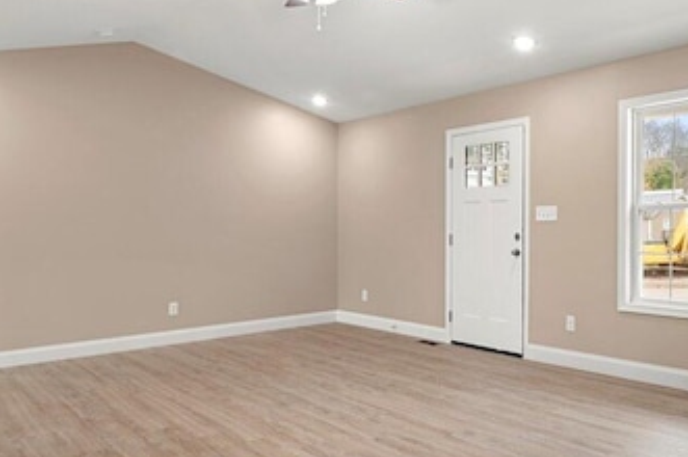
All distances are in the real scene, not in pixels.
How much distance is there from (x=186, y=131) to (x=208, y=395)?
10.2 ft

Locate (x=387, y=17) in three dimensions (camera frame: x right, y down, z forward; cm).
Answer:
(36, -163, 502)

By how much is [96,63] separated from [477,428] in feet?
16.1

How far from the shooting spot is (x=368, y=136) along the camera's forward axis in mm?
7692

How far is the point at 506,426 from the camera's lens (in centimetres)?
388

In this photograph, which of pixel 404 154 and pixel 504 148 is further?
pixel 404 154

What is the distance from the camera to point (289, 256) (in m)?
7.73

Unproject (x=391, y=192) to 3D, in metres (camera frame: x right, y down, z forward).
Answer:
(0.57, -0.41, 7.37)

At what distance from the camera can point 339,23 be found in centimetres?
531

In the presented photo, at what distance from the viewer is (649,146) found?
4.90 metres

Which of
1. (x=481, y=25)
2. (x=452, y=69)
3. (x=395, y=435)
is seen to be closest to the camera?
(x=395, y=435)

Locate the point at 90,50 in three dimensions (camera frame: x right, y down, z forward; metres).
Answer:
(-2.33, -1.66, 6.45)

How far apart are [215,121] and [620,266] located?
4.43m

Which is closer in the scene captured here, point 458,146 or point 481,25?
point 481,25

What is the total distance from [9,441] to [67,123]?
3.26m

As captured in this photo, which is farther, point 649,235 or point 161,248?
point 161,248

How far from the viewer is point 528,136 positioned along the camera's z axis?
18.9 ft

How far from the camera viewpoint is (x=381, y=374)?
532 centimetres

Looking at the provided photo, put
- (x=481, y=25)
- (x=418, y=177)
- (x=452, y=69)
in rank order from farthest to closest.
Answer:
(x=418, y=177) → (x=452, y=69) → (x=481, y=25)

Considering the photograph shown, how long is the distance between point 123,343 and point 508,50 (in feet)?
14.9

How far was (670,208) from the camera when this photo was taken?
4729 millimetres

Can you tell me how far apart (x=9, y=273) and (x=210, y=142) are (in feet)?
7.37

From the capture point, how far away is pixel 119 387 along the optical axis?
5.23m
